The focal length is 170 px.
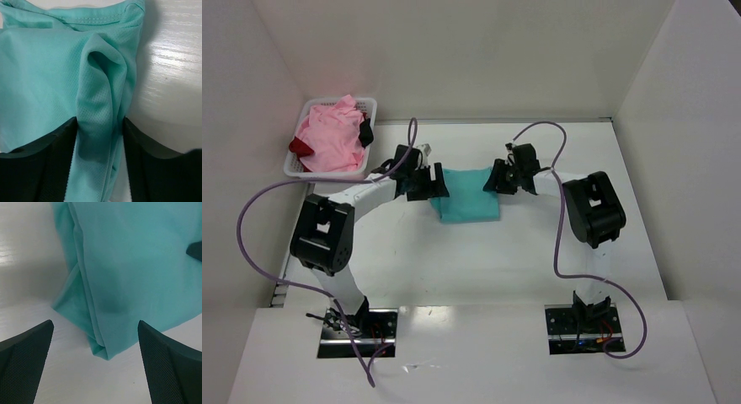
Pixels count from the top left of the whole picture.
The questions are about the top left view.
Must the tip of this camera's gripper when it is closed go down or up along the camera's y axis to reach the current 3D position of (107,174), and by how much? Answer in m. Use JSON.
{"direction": "down", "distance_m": 0.046}

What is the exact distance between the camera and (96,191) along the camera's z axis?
0.14 meters

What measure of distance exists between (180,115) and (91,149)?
0.07 m

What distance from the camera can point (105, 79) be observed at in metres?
0.11

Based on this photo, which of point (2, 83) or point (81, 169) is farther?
point (2, 83)

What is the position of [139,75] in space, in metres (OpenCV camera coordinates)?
(0.031, -0.021, 0.134)

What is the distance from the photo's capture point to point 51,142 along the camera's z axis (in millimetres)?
89

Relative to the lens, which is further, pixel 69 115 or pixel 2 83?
pixel 2 83

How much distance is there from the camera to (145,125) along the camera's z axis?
14.1 centimetres

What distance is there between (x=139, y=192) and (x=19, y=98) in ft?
0.52

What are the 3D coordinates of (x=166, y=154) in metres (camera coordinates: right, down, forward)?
(0.028, 0.023, 0.070)

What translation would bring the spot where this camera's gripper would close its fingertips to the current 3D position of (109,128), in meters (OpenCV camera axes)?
(0.008, 0.003, -0.025)

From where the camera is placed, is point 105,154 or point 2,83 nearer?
point 105,154

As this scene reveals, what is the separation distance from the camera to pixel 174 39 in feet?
0.37

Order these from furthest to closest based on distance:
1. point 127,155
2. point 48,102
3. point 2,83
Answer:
point 2,83
point 48,102
point 127,155

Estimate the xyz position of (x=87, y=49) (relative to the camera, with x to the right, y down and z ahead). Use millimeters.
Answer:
(-8, -32, 103)

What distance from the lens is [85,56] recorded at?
4.09 inches

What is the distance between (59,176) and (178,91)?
9.8 centimetres

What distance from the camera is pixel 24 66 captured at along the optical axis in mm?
164

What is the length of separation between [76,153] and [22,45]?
0.11 m

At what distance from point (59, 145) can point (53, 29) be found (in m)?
0.10

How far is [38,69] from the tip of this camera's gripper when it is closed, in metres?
0.07

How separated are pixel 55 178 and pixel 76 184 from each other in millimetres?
70

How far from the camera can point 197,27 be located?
0.10 metres

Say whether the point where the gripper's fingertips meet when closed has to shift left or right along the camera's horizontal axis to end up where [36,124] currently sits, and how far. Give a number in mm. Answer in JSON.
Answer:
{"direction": "left", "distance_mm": 65}

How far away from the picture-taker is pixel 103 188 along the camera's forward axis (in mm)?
144

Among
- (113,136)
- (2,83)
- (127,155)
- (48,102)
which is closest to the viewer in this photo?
(127,155)
